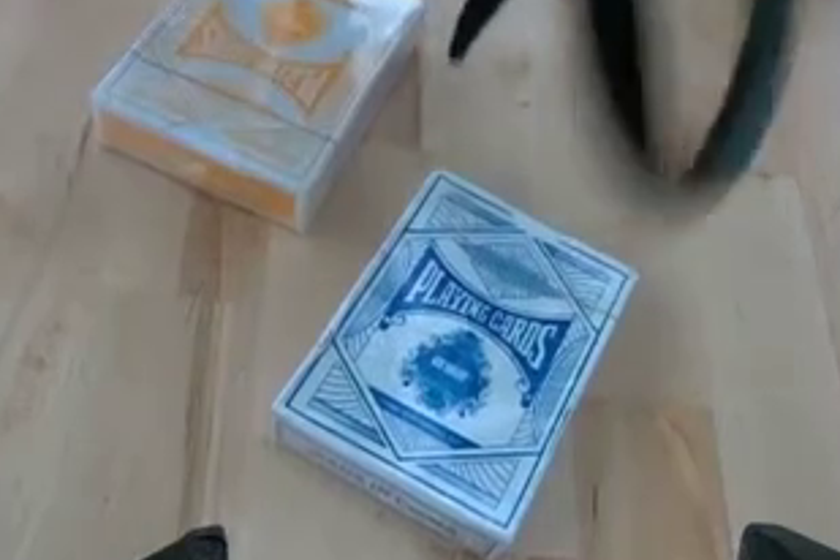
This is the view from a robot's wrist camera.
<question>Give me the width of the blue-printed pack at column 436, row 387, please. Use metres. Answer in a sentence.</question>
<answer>Edge to edge, the blue-printed pack at column 436, row 387 spans 0.064 metres.</answer>
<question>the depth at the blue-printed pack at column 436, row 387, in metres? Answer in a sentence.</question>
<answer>Looking through the camera, the blue-printed pack at column 436, row 387 is about 0.220 metres away.</answer>
